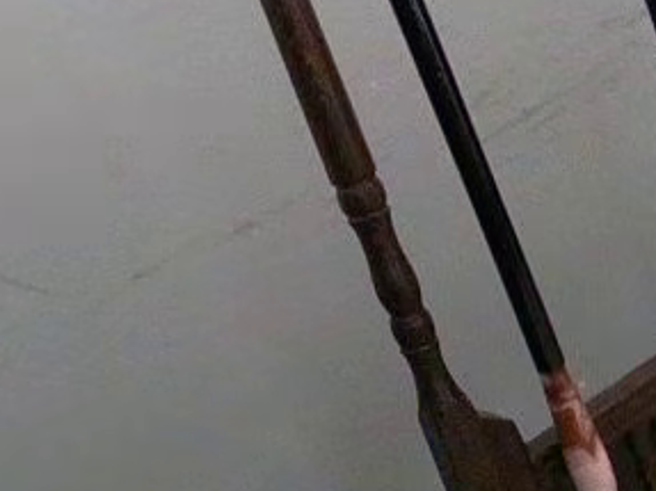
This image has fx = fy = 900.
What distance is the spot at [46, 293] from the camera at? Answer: About 15 inches from the camera.
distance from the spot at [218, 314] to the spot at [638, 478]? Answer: roughly 8 inches
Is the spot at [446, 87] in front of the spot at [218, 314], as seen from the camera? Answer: yes
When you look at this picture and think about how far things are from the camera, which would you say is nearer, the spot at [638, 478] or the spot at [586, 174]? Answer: The spot at [638, 478], it seems.
